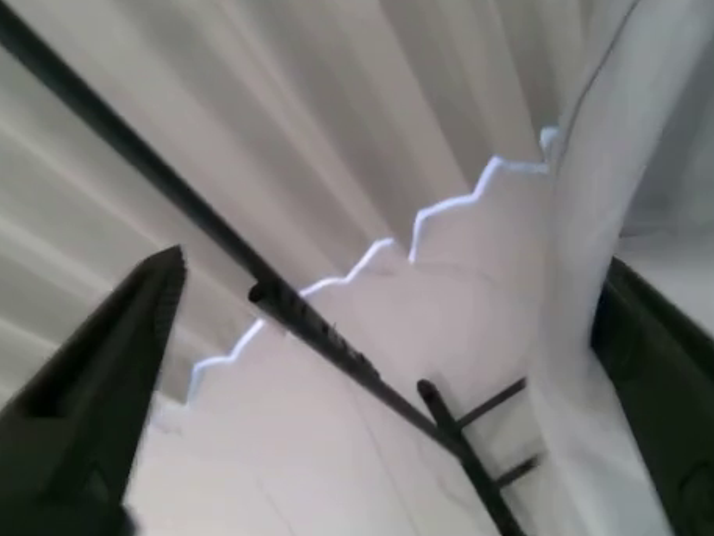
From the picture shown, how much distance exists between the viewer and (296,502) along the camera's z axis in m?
1.174

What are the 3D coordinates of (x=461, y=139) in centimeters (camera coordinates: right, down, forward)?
(26.7, -33.0, 131.5)

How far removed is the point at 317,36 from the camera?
99.0cm

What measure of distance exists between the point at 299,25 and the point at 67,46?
1.351ft

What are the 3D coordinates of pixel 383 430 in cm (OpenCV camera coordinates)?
(6.0, 38.1, 117.9)

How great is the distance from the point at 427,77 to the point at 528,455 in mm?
837

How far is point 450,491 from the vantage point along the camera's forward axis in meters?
1.045

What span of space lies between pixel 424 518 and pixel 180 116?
96.0 cm

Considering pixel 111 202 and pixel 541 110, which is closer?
pixel 111 202

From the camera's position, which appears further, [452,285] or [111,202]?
[452,285]

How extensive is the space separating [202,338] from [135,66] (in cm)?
76.5

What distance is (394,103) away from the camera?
3.813 feet

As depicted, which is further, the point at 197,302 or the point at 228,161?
the point at 197,302

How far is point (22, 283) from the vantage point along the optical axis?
1.069 m

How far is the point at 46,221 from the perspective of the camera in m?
1.002

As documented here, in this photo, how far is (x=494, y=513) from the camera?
963mm

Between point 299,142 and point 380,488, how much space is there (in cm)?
79.4

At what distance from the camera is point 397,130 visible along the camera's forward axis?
121.9 cm

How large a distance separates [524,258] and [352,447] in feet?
2.033

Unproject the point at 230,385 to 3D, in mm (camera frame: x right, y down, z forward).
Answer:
(-369, 341, 1443)

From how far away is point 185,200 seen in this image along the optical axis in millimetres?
413
